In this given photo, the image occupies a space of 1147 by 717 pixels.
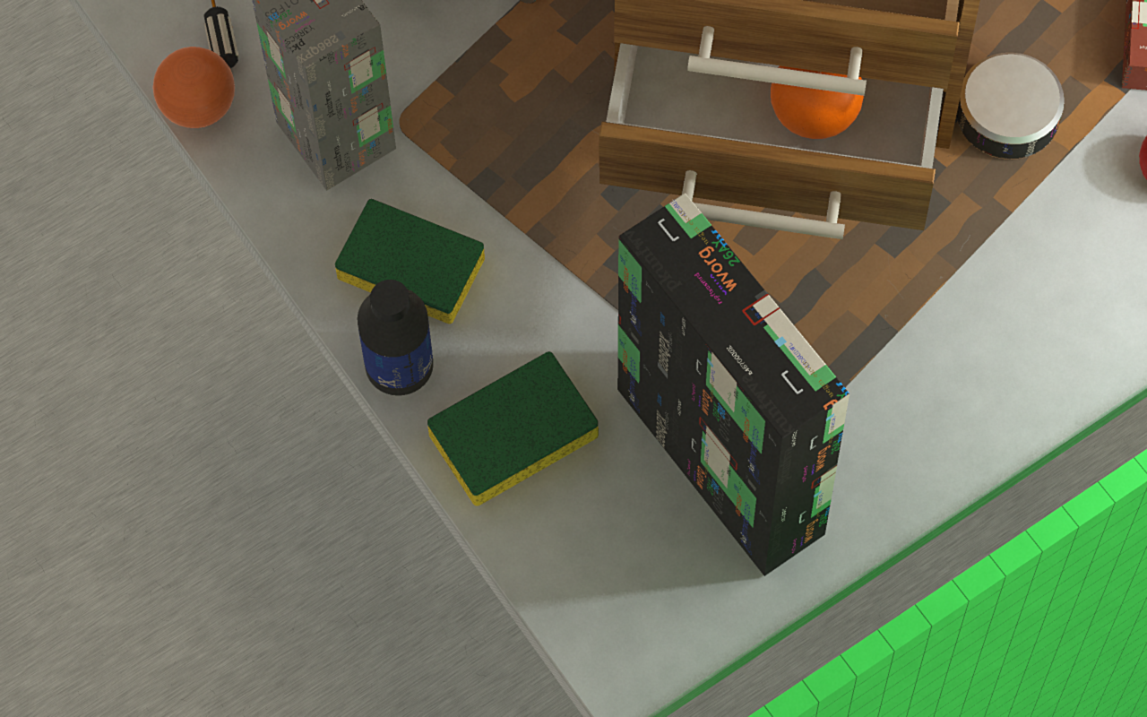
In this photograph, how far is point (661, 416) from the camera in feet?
8.143

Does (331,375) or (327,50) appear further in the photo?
(331,375)

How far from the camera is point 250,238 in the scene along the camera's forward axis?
261.4 cm

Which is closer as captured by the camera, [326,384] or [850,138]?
[850,138]

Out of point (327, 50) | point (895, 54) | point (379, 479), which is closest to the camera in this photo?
point (895, 54)

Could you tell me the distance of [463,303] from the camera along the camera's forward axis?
2.589 metres

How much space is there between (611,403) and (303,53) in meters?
0.372

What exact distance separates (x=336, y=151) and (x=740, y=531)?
45.2cm

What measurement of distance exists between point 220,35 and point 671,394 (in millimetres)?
532

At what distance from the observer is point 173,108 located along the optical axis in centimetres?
261.1

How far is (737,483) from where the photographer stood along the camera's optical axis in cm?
240.1

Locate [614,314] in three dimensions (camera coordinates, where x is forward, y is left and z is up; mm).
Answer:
(2584, -33, 36)

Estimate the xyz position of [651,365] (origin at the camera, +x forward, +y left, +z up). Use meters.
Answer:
(2.424, -0.058, -0.005)

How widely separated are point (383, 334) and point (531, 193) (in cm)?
22.6

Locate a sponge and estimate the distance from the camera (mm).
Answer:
(513,428), 2512 mm

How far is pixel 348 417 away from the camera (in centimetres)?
349.9

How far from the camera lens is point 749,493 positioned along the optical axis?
2389mm

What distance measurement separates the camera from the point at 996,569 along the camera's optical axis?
2338mm
